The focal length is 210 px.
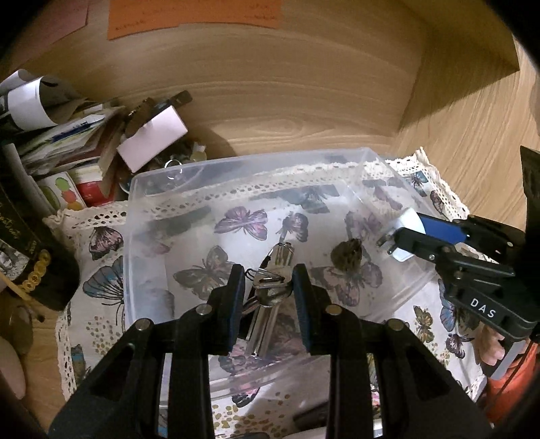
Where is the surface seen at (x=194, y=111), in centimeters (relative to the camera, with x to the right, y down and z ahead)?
(-9.7, -13.8, 23.2)

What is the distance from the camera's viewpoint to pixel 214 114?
9.63 inches

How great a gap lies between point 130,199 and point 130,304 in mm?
79

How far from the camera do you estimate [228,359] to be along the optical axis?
12.5 cm

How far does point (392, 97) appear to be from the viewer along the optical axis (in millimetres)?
308

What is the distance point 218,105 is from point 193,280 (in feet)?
0.702

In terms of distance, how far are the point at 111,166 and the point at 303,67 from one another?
271 millimetres

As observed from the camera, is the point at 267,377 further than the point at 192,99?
No

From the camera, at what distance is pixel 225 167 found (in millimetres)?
176

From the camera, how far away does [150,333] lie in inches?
2.32

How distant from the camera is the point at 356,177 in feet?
0.842

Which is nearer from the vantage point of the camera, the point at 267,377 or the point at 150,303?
the point at 267,377

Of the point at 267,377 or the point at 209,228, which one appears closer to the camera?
the point at 267,377

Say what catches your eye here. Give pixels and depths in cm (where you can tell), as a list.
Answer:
- clear plastic bin (135, 209)
- white box (152, 135): 16.6 cm

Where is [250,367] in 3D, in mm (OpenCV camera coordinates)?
(-14, 110, 124)

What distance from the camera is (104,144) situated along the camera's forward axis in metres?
0.134

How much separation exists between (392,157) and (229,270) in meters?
0.372

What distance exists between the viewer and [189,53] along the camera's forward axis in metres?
0.171
